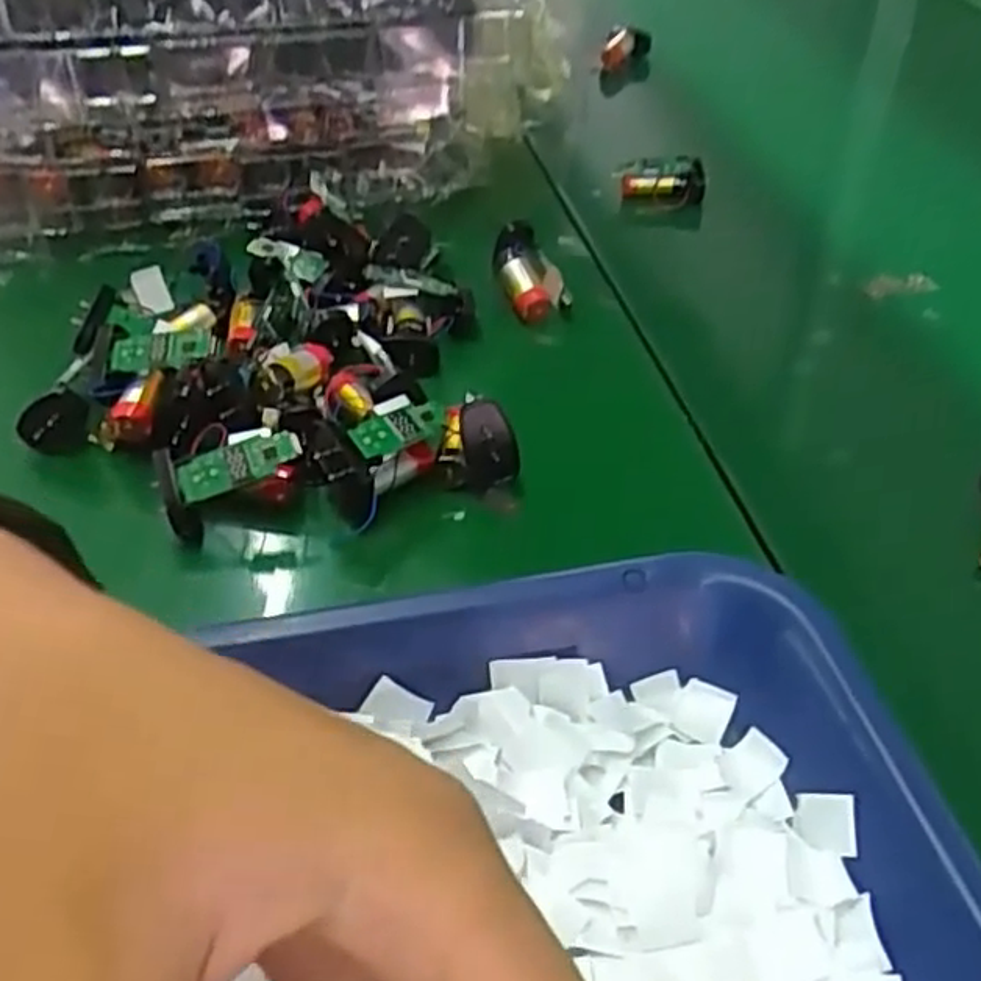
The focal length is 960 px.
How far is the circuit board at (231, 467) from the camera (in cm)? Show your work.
Edge pixels: (176, 485), (300, 443)
Actual span ≈ 4.7 cm
Span in pixels = √((300 - 176)² + (485 - 443)²) = 131 px
Distance from the camera = focal length × actual span / span in pixels = 960 × 4.7 / 131 = 34.4 cm
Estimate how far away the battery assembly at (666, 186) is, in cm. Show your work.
Edge pixels: (619, 187), (706, 181)
Actual span ≈ 5.1 cm
Span in pixels = √((706 - 619)² + (187 - 181)²) = 87 px
Distance from the camera = focal length × actual span / span in pixels = 960 × 5.1 / 87 = 56.3 cm
